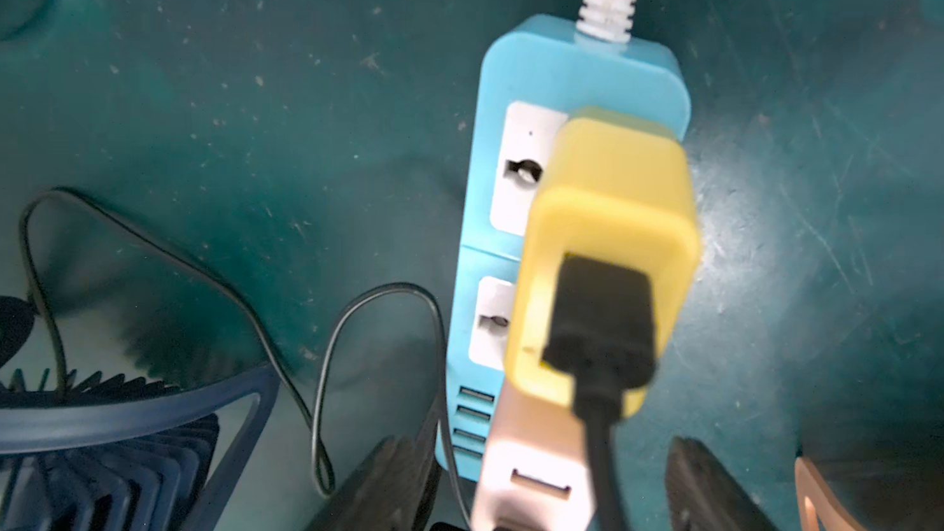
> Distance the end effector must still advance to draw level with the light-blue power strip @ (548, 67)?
0.031 m
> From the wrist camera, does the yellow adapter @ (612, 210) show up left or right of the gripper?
right
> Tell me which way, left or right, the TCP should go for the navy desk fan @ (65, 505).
left
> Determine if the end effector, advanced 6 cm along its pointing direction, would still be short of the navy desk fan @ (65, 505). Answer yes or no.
no
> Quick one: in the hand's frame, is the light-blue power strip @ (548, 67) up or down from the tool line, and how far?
up 0.075 m
